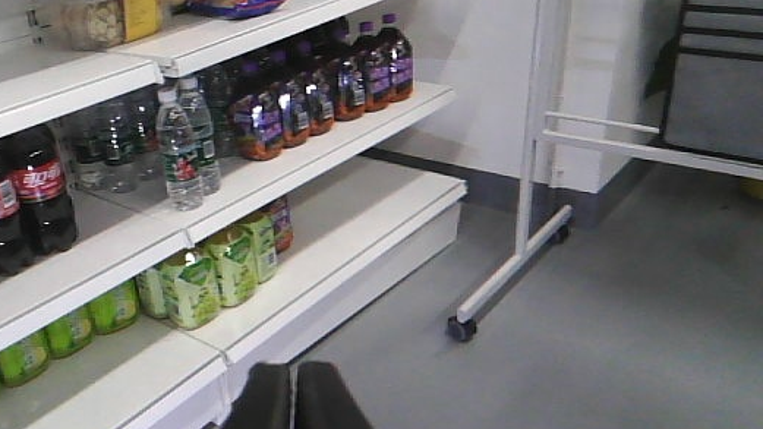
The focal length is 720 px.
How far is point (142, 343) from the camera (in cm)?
139.4
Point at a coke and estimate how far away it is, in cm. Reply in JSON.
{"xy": [49, 220], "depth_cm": 118.3}
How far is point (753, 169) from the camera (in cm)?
130.0
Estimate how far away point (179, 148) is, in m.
1.27
